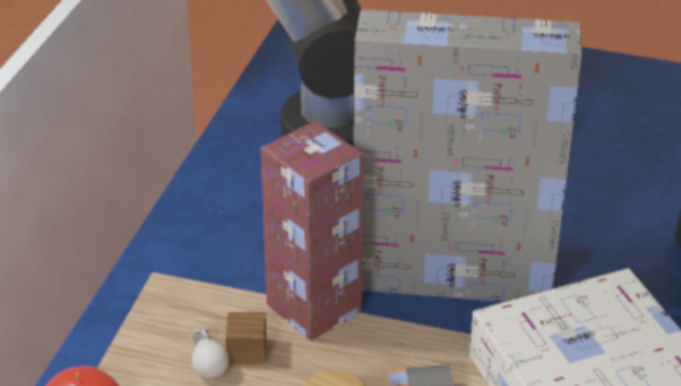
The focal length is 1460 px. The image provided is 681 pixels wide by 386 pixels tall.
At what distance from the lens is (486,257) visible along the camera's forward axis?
1475mm

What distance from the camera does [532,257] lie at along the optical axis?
4.819 ft

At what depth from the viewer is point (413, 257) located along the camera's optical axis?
4.876ft

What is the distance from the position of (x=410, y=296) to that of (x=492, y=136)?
0.221 metres

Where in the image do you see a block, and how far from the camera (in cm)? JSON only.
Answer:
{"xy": [246, 337], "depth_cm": 141.3}

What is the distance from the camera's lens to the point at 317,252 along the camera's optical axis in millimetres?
1397

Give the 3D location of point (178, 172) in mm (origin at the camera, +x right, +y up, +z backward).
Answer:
(-187, 24, -1681)

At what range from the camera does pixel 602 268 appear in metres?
1.552

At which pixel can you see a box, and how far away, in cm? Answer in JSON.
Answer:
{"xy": [462, 152], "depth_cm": 139.8}

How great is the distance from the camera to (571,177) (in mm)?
1676

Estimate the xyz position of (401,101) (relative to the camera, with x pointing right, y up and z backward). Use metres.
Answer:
(0.057, 0.086, -1.369)

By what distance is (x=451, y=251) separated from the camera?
147.5 cm

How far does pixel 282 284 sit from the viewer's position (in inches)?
57.37
